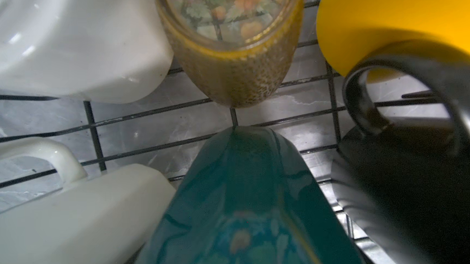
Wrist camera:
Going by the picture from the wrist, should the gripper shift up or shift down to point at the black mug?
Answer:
up
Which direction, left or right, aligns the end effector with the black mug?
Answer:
right
